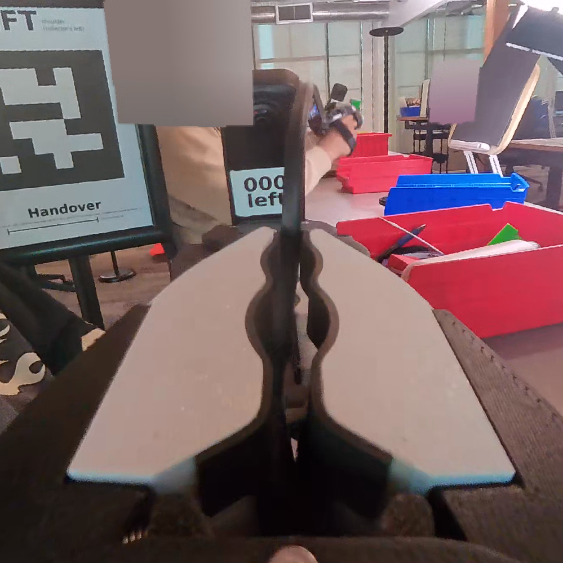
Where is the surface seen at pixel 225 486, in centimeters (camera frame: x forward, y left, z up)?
(7.2, 0.9, -3.2)

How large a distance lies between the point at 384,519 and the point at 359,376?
0.025 metres

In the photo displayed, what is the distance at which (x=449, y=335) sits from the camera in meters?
0.088

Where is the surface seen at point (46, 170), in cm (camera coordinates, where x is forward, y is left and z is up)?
(54.5, 27.9, 13.4)

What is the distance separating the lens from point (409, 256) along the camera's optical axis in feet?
2.075

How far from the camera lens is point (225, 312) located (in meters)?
0.094

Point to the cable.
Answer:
(287, 248)

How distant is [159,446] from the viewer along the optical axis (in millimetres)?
69

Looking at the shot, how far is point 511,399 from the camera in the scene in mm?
76

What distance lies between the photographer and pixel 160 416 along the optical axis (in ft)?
0.242

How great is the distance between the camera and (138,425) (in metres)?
0.072

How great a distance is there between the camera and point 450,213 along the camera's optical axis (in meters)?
0.656

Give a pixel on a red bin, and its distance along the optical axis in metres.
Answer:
(513, 284), 0.467 metres
